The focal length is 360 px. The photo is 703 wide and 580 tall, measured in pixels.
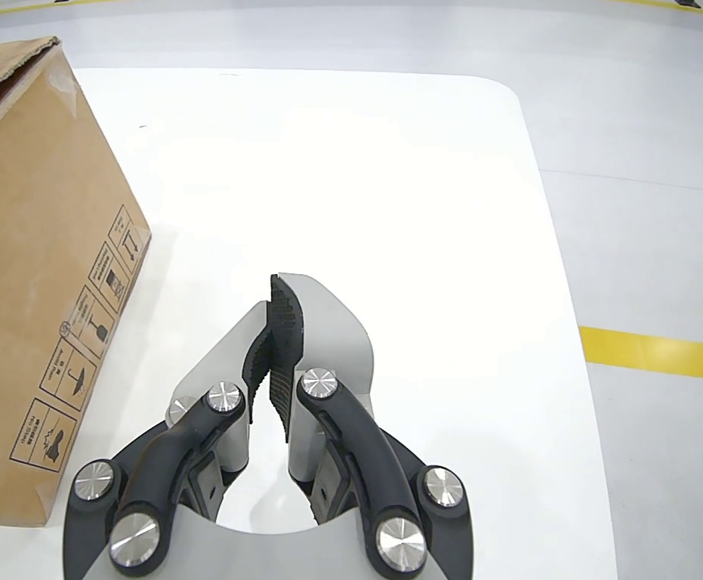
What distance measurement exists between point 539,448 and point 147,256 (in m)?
0.320

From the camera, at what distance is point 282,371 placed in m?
0.106

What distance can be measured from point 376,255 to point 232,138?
0.226m

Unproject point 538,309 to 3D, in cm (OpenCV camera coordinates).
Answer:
(13.3, 1.6, 28.8)

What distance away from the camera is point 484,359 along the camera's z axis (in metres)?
0.260

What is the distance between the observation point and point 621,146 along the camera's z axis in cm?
145.6

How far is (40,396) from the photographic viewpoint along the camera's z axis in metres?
0.166

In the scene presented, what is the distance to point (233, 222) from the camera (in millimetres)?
318

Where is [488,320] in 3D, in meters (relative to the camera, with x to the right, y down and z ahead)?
(0.094, 0.024, 0.278)

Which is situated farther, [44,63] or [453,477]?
[44,63]

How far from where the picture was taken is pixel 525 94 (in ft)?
5.286

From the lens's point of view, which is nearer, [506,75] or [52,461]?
[52,461]

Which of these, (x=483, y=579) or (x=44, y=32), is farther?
(x=44, y=32)

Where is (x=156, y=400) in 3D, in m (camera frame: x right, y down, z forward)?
(-0.132, 0.076, 0.222)

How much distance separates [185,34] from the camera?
1920mm

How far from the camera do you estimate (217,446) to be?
0.254ft

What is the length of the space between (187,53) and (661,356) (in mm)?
2326

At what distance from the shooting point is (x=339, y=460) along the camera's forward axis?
75mm

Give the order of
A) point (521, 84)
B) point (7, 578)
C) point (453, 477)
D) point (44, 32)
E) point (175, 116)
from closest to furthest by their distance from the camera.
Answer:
point (453, 477), point (7, 578), point (175, 116), point (521, 84), point (44, 32)

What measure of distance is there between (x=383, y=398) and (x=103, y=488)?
189mm

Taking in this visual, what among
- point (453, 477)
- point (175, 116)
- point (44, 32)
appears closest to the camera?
point (453, 477)

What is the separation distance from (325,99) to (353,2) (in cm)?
221.3

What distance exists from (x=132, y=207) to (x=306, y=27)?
2156 millimetres
